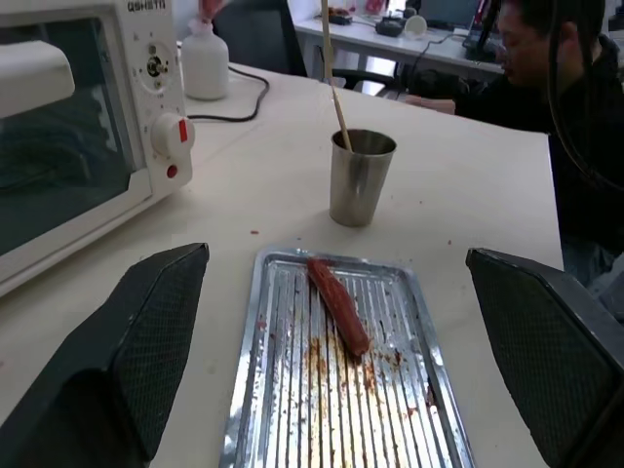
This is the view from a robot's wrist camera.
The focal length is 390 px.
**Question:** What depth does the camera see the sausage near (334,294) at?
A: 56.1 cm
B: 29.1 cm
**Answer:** B

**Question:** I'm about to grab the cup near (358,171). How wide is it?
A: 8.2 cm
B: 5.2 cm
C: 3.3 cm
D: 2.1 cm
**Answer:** B

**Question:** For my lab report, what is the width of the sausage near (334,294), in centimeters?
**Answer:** 1.8 cm

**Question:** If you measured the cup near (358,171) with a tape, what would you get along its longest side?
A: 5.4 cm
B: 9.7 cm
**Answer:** B

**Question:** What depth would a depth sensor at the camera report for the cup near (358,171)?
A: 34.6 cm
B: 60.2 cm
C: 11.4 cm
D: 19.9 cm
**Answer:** A

